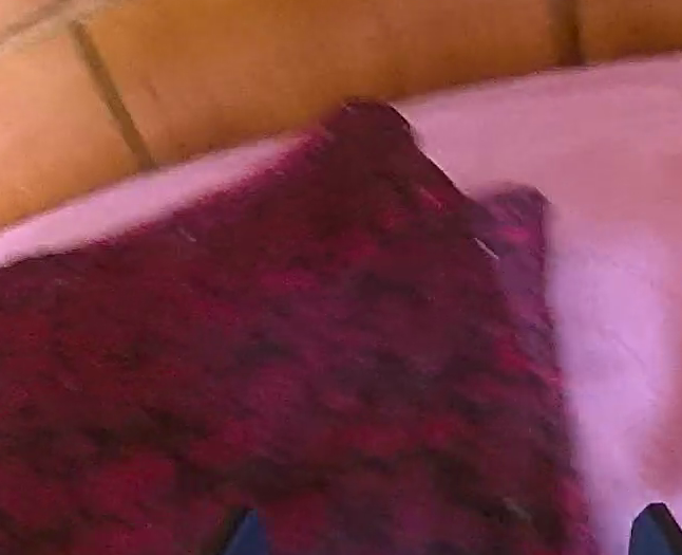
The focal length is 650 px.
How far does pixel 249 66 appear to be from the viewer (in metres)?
0.528

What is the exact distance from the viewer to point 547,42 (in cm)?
51.3

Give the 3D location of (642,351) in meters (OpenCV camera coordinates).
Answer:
(0.121, 0.028, 0.244)

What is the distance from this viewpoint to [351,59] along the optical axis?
0.527 meters

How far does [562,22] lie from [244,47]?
0.261m

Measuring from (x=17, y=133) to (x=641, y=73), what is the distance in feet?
1.733

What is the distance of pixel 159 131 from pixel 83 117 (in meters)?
0.073

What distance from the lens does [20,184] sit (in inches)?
23.43

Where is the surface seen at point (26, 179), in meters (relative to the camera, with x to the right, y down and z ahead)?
(-0.311, -0.104, 0.592)

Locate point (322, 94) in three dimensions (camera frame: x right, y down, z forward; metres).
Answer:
(-0.019, -0.157, 0.551)

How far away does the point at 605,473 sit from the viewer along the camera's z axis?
0.713 ft

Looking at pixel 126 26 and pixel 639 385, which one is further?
pixel 126 26

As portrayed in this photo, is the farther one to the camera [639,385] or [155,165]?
[155,165]

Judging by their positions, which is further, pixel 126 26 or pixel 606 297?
pixel 126 26

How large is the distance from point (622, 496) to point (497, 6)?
1.358 feet

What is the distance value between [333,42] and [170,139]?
168mm

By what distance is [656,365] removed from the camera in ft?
0.782

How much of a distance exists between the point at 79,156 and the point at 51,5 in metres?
0.157

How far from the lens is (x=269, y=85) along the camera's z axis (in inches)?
21.40

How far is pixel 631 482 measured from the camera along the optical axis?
0.210 m

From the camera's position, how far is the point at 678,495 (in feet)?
0.652
